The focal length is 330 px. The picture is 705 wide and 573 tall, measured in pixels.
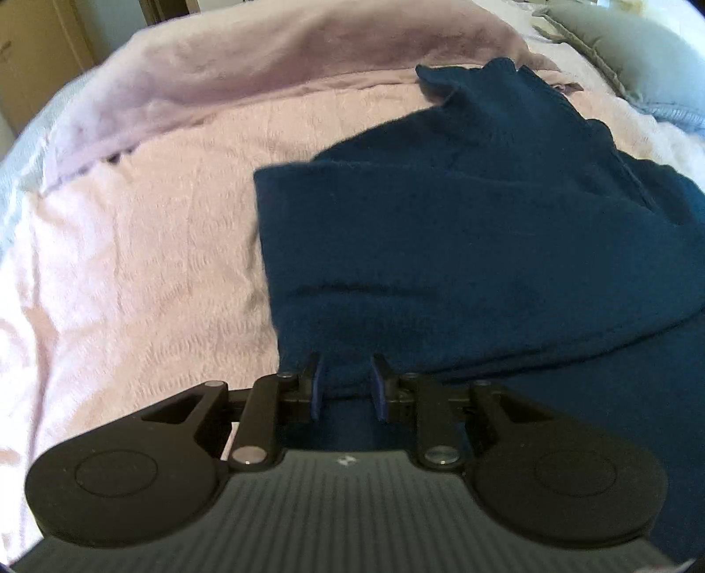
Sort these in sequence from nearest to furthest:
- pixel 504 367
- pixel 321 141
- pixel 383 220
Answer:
pixel 504 367 → pixel 383 220 → pixel 321 141

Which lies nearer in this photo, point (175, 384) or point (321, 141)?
point (175, 384)

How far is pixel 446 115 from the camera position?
248 millimetres

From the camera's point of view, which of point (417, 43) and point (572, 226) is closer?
point (572, 226)

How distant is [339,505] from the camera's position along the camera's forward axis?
0.157ft

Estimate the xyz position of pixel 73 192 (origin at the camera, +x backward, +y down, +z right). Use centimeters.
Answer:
(-27.8, -11.3, -33.0)

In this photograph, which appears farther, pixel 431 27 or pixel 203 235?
pixel 431 27

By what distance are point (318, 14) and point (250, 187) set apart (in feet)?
0.82

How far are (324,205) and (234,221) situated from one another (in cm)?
6.9

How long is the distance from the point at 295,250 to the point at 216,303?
0.193ft

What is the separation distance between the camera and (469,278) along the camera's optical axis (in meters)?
0.17

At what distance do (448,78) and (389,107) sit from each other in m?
0.09

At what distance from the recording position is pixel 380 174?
0.22 metres

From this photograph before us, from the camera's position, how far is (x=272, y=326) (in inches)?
7.27

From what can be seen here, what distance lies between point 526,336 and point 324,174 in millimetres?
168

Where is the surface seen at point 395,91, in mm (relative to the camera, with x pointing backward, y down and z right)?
(-309, -211, 50)

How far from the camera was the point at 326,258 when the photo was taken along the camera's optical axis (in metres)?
0.19

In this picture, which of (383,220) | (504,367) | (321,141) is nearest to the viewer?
(504,367)

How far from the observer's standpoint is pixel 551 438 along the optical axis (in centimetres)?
5.9

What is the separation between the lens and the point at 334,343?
168mm

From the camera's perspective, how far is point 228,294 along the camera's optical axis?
0.634ft

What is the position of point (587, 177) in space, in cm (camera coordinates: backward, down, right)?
(-21.5, -9.3, 20.2)

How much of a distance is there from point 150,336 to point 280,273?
0.10 meters
